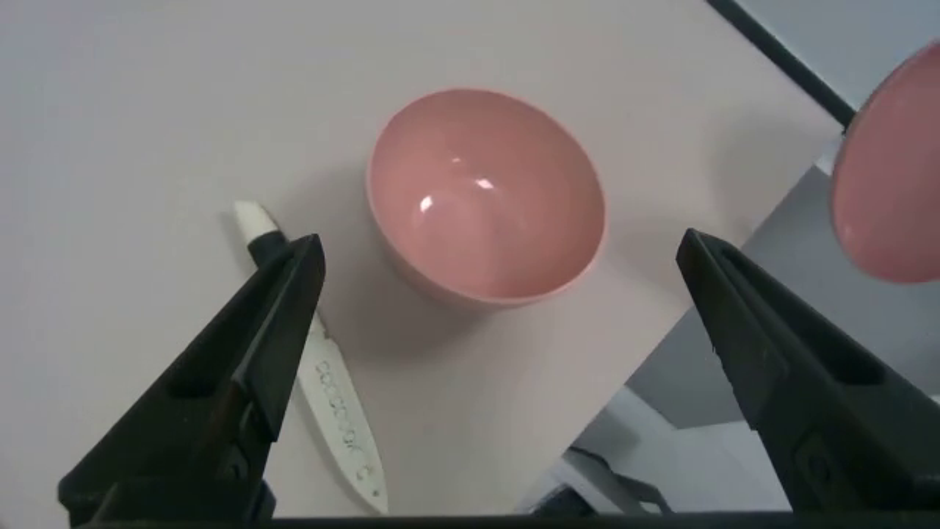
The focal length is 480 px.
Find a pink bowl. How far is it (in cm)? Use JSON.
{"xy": [485, 185], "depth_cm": 37.2}
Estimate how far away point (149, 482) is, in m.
0.06
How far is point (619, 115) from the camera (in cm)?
47.6
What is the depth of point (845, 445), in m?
0.07
